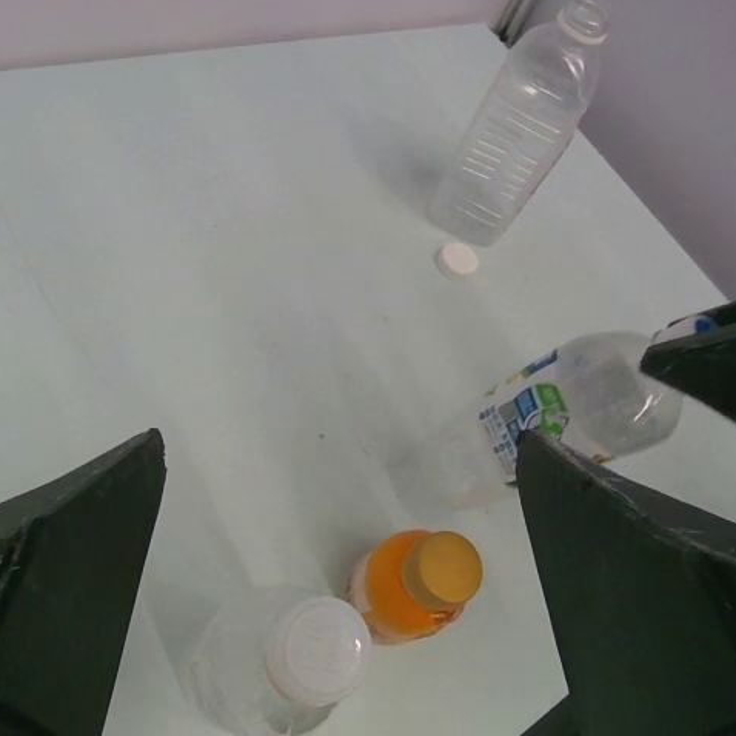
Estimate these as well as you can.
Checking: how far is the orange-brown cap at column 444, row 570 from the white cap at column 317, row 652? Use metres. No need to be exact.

Just about 0.15 metres.

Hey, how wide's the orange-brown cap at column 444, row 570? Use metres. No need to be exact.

Something like 0.04 metres.

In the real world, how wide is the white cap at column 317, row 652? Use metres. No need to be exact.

0.03 metres or so.

